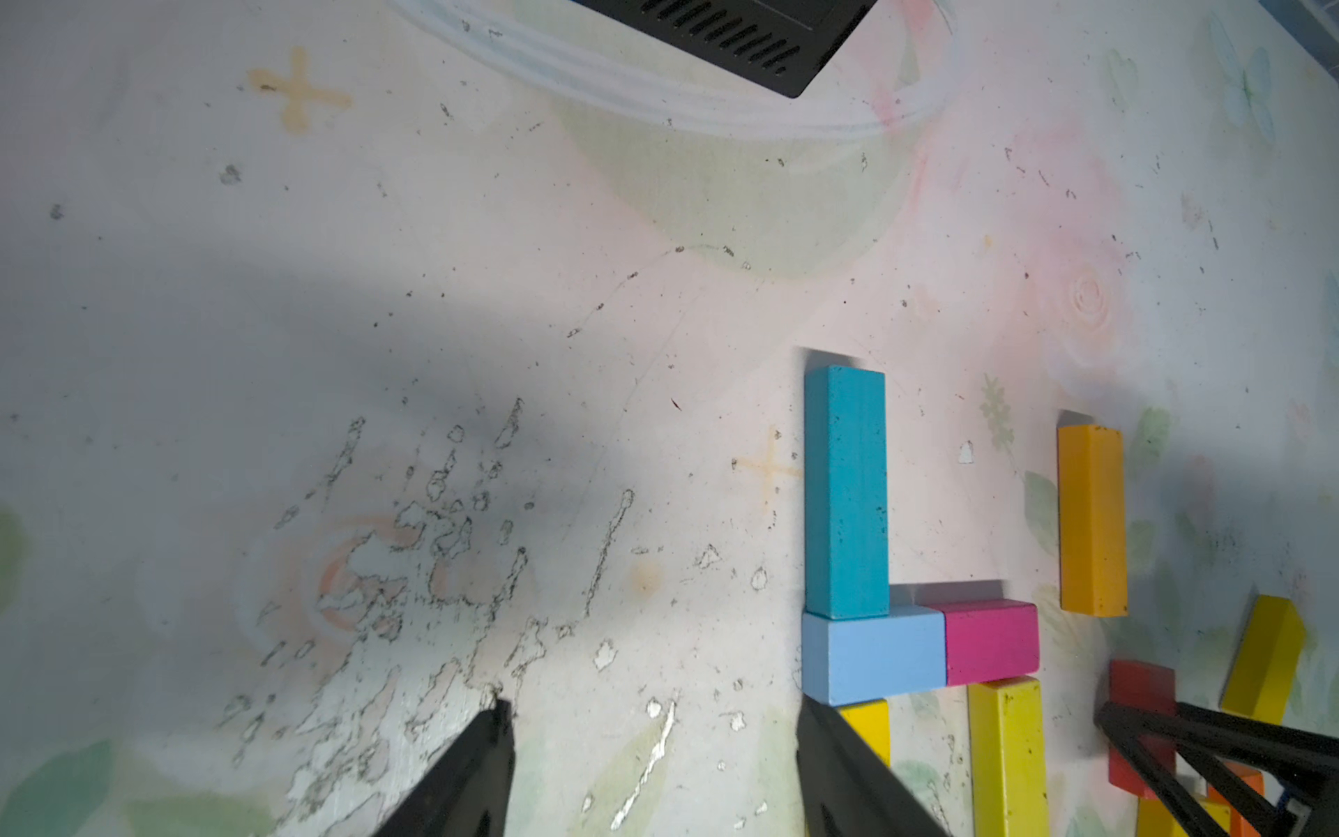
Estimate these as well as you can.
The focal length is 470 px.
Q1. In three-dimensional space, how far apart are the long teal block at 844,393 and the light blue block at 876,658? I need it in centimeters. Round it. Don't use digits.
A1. Nine centimetres

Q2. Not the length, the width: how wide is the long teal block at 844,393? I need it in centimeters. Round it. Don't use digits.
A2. Three centimetres

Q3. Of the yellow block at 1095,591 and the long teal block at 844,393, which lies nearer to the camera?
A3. The long teal block

